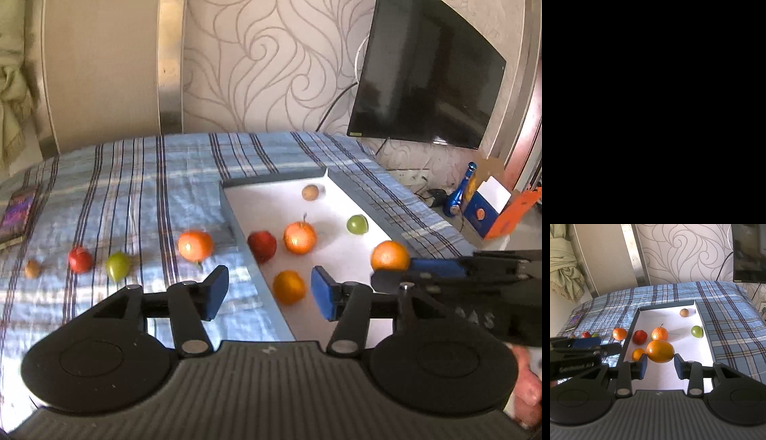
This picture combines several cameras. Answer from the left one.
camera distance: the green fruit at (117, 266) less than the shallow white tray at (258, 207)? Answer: Yes.
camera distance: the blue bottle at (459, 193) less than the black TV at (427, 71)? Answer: No.
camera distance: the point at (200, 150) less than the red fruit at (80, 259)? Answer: No.
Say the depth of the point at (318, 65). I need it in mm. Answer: I'd say 604 mm.
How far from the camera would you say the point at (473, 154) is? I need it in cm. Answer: Looks like 112.9 cm.
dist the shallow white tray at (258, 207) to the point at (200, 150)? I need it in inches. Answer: Around 7.7 in, point to point.
